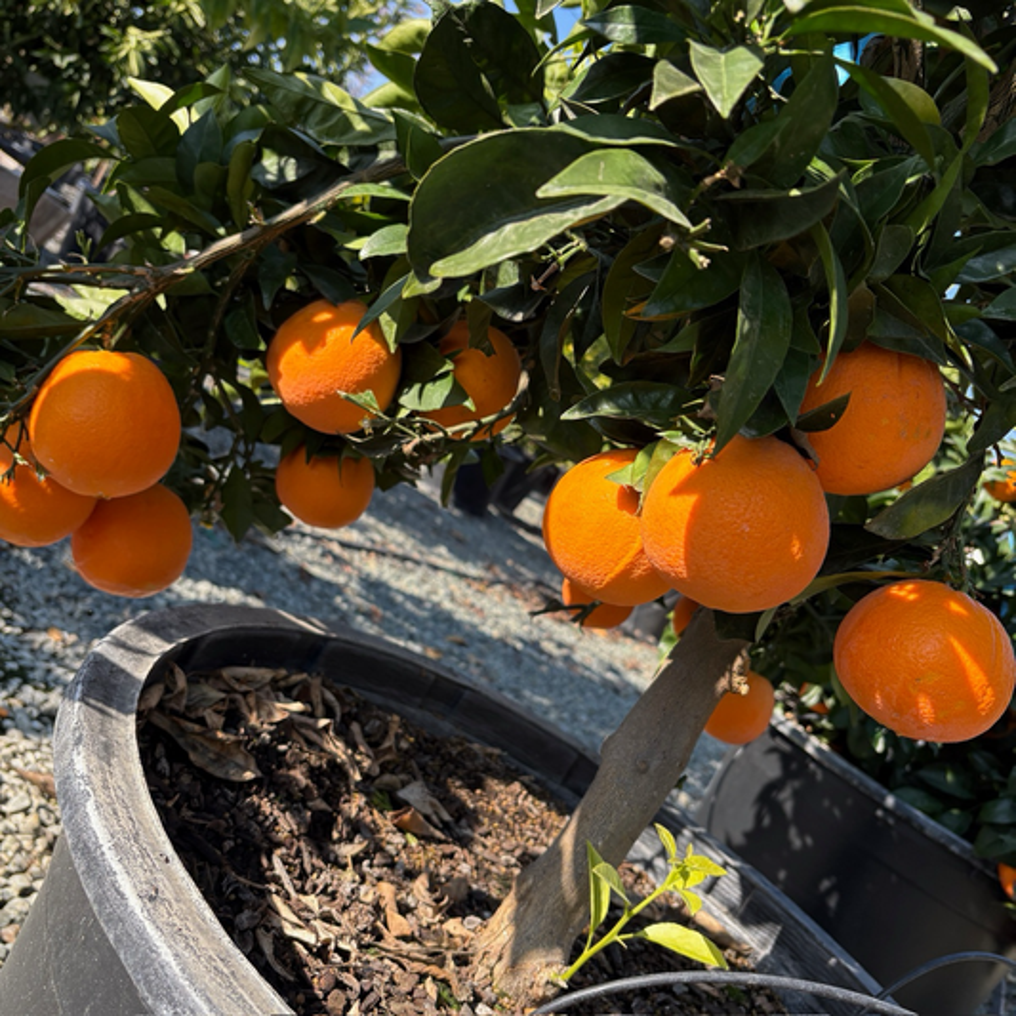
Could you tell me whether the orange fruit at (736, 525) would fit into a gap 10 centimetres wide? Return a boolean. True
i need the depth for the orange fruit at (736, 525)
Use cm. Round it. Number only. 53
